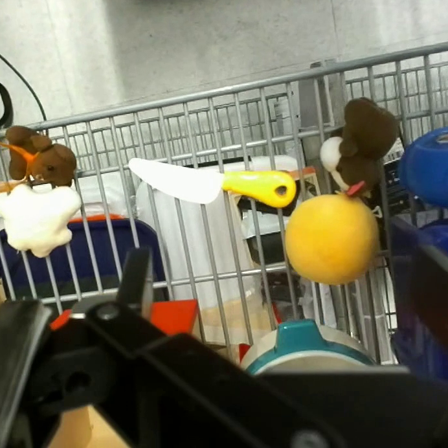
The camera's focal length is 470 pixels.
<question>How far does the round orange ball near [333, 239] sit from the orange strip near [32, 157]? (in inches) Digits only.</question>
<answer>9.0</answer>
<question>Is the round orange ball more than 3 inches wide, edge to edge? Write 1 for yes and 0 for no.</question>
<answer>0</answer>
